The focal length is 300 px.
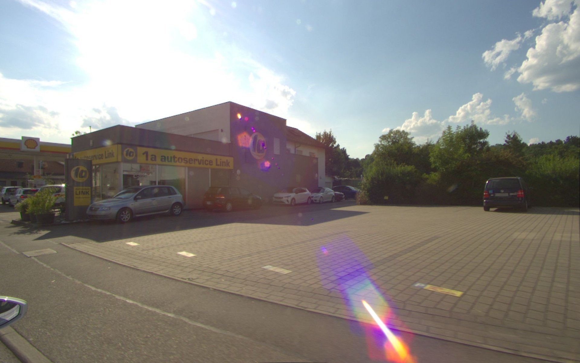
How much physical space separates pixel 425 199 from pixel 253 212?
12.2 m

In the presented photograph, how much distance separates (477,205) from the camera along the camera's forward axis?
62.4 feet

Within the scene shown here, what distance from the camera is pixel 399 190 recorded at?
21.7 metres

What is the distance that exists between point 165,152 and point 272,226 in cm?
855

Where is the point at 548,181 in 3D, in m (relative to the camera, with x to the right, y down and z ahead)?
(14.80, -0.29, 17.00)

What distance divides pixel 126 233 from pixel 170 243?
2939mm

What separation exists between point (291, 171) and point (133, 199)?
15.1 metres

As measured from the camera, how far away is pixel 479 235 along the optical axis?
7.75 meters

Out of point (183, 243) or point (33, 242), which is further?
point (33, 242)

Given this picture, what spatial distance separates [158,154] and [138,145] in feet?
3.53

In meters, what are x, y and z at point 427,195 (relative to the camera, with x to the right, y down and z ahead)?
(9.57, 0.55, 20.70)

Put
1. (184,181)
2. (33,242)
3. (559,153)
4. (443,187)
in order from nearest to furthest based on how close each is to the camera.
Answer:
(33,242)
(184,181)
(443,187)
(559,153)

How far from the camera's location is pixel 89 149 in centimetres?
1604

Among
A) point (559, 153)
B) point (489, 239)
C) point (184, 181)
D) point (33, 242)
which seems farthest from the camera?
point (559, 153)

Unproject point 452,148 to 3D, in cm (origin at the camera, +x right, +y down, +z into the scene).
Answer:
(1124, -259, 2054)

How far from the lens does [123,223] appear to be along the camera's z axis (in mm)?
12289

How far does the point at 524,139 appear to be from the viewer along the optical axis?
81.8ft

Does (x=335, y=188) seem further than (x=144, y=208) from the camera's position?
Yes

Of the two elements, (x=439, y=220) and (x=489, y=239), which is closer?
(x=489, y=239)

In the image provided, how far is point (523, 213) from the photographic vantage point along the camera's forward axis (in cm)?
1376

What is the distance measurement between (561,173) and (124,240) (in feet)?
71.6

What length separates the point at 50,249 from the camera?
282 inches

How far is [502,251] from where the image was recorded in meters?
5.96
